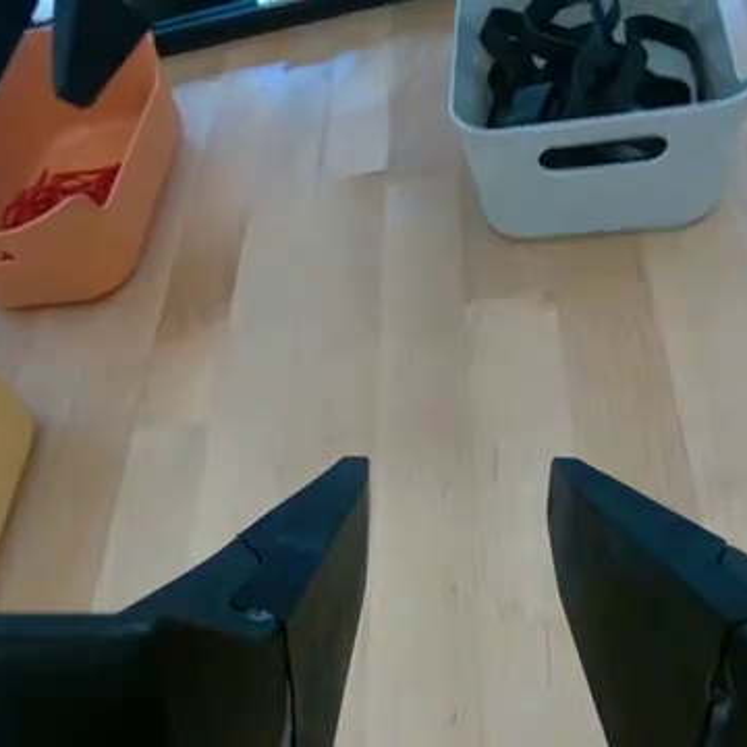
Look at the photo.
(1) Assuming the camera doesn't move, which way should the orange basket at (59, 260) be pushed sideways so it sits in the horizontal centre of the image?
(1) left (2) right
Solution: 2
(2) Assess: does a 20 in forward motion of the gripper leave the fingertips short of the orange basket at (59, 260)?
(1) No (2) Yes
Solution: 1
